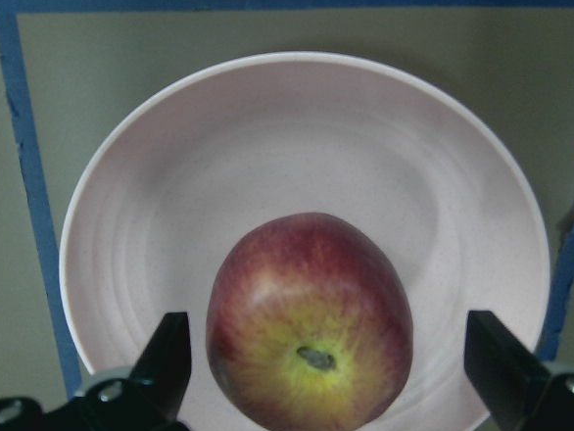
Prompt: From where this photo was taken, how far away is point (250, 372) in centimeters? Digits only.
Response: 14

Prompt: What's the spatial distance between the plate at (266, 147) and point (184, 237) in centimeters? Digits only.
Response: 6

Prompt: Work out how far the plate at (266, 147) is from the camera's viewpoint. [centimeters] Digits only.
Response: 19

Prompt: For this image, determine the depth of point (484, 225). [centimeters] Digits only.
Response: 19

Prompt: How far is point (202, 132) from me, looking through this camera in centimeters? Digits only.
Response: 18

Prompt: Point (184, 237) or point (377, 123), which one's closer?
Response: point (377, 123)

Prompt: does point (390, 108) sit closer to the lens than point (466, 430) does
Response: Yep.

